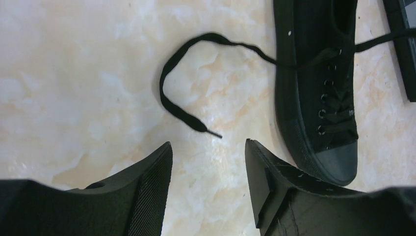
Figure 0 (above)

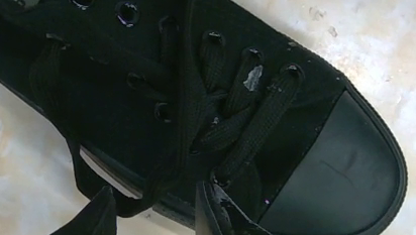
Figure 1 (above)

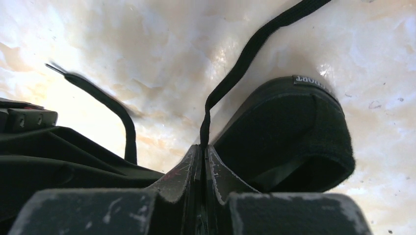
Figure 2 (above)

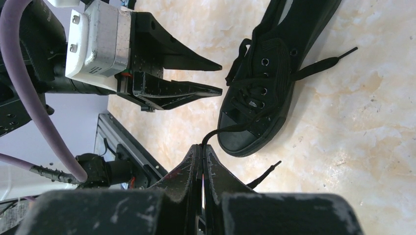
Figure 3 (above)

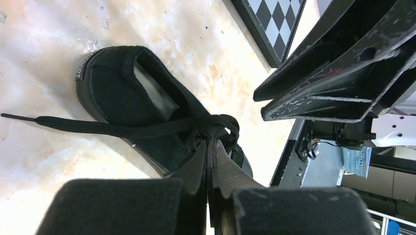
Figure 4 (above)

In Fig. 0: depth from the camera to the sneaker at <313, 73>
The distance from the camera to the sneaker at <313, 73> comes out to 21.3 cm.
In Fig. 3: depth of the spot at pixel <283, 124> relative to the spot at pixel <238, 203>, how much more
From the camera, the spot at pixel <283, 124> is more distant than the spot at pixel <238, 203> by 23.7 cm.
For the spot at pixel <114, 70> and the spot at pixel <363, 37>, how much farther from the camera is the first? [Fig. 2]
The range offset of the spot at pixel <114, 70> beyond the spot at pixel <363, 37> is 6.2 cm.
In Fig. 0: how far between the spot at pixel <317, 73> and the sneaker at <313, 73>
As the crow flies, the spot at pixel <317, 73> to the sneaker at <313, 73> is 0.3 cm.
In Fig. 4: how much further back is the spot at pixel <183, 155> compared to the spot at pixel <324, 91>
The extra depth of the spot at pixel <183, 155> over the spot at pixel <324, 91> is 4.2 cm.
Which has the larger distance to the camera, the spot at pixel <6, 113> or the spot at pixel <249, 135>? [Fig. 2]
Looking at the spot at pixel <6, 113> and the spot at pixel <249, 135>, the one further back is the spot at pixel <249, 135>.
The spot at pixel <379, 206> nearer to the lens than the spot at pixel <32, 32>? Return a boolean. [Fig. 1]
False
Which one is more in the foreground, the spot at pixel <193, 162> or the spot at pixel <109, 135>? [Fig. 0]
In the depth comparison of the spot at pixel <193, 162> and the spot at pixel <109, 135>, the closer one is the spot at pixel <109, 135>.
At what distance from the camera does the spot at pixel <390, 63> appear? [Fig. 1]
The spot at pixel <390, 63> appears at a camera distance of 22.6 cm.
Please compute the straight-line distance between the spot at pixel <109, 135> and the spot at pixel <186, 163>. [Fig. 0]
Measured in 3D, the distance from the spot at pixel <109, 135> to the spot at pixel <186, 163> is 7.2 cm.
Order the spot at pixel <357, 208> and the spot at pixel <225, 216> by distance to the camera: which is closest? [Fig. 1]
Of the spot at pixel <357, 208> and the spot at pixel <225, 216>, the shallower in depth is the spot at pixel <225, 216>.
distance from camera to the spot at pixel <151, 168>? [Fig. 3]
In camera coordinates, the spot at pixel <151, 168> has a depth of 51.5 cm.
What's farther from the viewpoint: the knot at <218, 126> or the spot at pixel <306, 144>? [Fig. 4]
Given the knot at <218, 126> and the spot at pixel <306, 144>, the farther one from the lens is the spot at pixel <306, 144>.
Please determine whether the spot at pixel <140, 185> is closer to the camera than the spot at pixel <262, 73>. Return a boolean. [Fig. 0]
True
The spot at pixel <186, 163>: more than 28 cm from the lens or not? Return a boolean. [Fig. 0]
False
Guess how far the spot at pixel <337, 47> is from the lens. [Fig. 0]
Looking through the camera, the spot at pixel <337, 47> is about 19.6 cm away.
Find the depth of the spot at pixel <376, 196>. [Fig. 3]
The distance from the camera to the spot at pixel <376, 196> is 20.8 cm.
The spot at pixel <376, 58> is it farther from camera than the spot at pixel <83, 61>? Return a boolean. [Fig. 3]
True
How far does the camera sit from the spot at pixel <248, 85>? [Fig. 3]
The scene depth at the spot at pixel <248, 85> is 25.8 cm.
